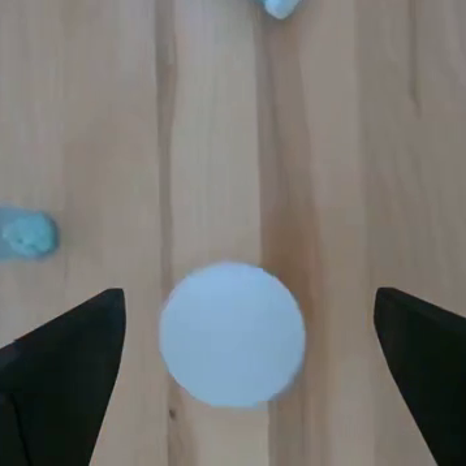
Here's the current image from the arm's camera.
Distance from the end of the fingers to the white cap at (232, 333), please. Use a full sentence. The straight-line distance between the gripper tips and the white cap at (232, 333) is 0.026 m.
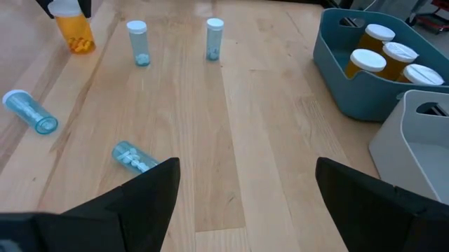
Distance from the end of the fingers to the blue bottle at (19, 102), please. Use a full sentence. The straight-line distance between the gripper tips and the blue bottle at (19, 102) is 0.283 m.
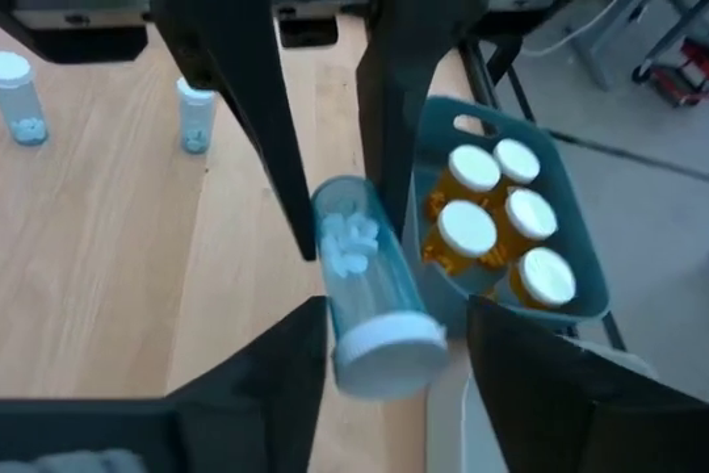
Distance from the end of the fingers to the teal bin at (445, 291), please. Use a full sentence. The straight-line distance between the gripper tips and the teal bin at (445, 291) is 0.173 m.
